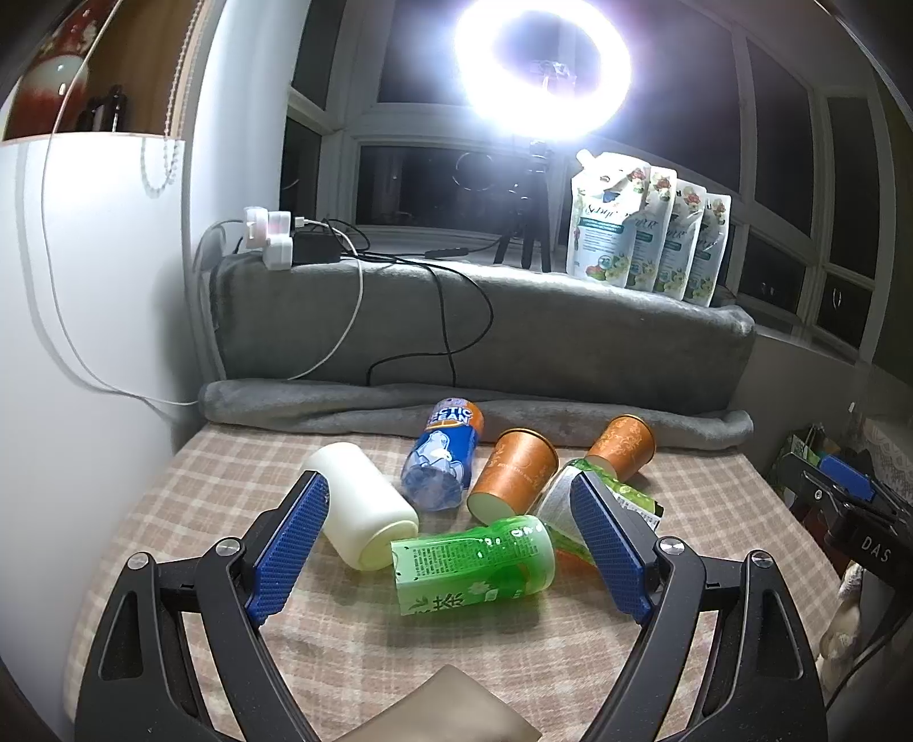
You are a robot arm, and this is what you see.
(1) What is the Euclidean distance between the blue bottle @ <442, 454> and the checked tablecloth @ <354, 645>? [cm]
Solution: It comes to 18.4 centimetres.
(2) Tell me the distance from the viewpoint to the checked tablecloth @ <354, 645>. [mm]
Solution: The camera is 193 millimetres from the checked tablecloth @ <354, 645>.
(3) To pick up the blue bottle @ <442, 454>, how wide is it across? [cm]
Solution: Just about 5.7 centimetres.
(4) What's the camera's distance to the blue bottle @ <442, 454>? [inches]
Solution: Maybe 12.3 inches.
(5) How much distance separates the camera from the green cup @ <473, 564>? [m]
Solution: It's about 0.219 metres away.
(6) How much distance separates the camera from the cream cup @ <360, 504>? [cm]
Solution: Depth: 24.5 centimetres.
